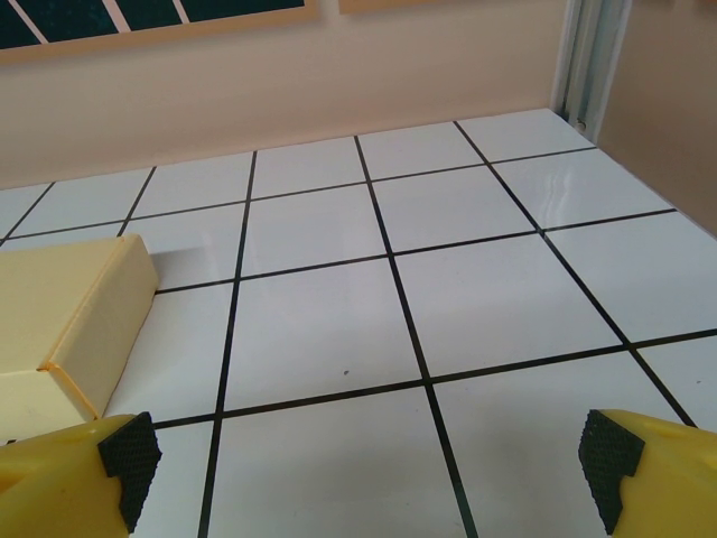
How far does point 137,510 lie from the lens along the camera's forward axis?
87 millimetres

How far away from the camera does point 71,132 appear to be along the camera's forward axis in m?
0.441

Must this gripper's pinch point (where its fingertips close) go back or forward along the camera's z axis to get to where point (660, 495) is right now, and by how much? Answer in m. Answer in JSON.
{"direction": "back", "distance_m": 0.023}

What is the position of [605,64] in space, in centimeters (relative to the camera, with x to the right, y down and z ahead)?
(23.9, -20.2, 42.3)

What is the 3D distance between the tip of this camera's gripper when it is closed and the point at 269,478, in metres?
0.109

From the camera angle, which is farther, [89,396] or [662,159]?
[662,159]

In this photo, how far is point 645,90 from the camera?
0.383 meters

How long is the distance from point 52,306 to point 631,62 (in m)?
0.485

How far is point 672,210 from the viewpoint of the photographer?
291mm

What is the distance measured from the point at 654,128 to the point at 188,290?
15.63 inches

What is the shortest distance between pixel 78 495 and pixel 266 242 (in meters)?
0.249

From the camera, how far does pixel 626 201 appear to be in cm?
30.5

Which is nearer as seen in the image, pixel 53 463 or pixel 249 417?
pixel 53 463

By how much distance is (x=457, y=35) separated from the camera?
42.8 cm

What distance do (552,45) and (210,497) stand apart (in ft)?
1.605

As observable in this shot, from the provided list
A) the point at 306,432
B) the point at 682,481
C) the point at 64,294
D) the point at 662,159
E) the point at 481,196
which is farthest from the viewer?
the point at 662,159

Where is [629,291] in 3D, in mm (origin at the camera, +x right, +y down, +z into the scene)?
(148, 10, 239)

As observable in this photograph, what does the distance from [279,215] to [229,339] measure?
123 mm

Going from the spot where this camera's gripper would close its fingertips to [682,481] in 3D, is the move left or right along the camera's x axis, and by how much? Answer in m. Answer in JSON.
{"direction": "right", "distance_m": 0.046}

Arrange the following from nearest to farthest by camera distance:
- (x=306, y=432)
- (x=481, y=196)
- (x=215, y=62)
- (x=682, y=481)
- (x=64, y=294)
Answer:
(x=682, y=481)
(x=306, y=432)
(x=64, y=294)
(x=481, y=196)
(x=215, y=62)

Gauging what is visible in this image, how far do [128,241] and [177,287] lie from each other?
0.042 m

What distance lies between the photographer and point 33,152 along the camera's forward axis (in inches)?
17.64

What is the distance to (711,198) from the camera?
32.6 centimetres

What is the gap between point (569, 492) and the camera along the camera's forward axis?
0.165m

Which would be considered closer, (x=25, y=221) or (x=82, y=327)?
(x=82, y=327)

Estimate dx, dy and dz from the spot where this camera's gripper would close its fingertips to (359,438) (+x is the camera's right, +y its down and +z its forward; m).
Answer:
(-0.002, 0.037, 0.098)

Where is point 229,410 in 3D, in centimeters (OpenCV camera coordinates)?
(-6.1, 6.5, 20.9)
